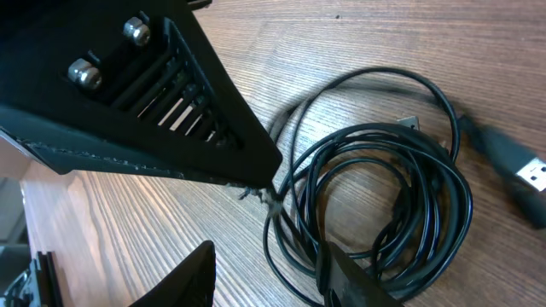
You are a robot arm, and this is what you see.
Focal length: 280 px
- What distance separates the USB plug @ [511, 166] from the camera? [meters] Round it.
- Approx. 0.14 m
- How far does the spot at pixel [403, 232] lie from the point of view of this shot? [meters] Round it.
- Approx. 0.15 m
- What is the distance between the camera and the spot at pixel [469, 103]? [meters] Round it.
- Approx. 0.16 m
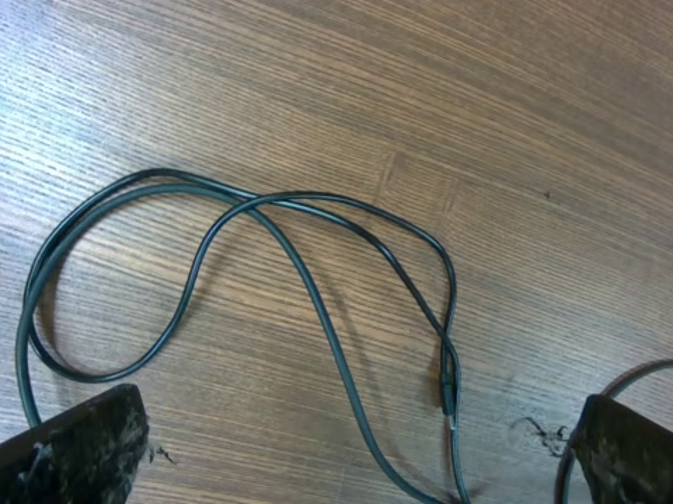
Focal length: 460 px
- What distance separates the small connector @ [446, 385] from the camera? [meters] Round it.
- Approx. 0.23 m
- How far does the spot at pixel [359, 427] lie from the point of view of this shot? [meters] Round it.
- Approx. 0.23 m
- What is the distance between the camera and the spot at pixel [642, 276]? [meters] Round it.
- Approx. 0.25 m
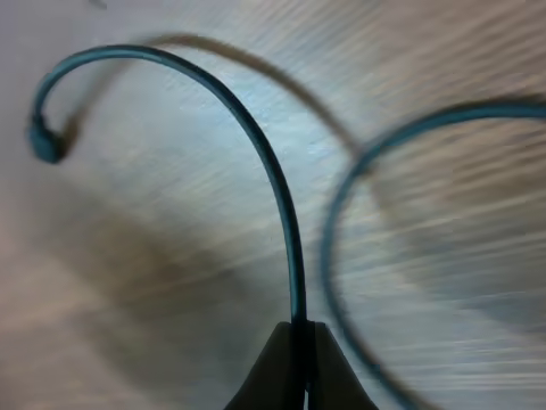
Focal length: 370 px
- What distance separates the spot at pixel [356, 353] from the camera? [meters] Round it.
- Approx. 0.14 m
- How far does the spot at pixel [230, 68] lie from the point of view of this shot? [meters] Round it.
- Approx. 0.12 m
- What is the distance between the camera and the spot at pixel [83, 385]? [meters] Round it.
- Approx. 0.30 m
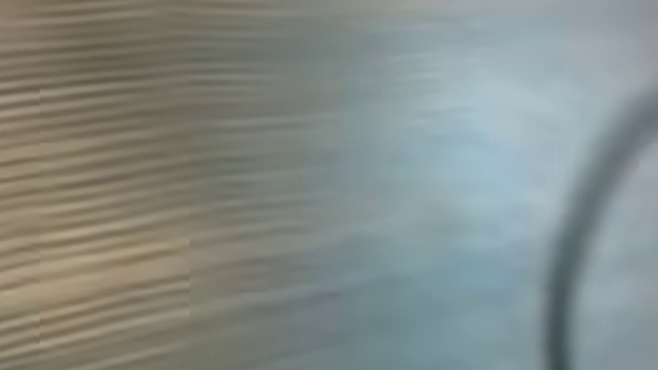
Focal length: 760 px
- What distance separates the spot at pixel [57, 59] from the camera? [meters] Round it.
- Approx. 0.14 m
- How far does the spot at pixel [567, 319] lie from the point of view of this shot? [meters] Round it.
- Approx. 0.22 m
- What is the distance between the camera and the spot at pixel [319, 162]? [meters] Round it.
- Approx. 0.18 m
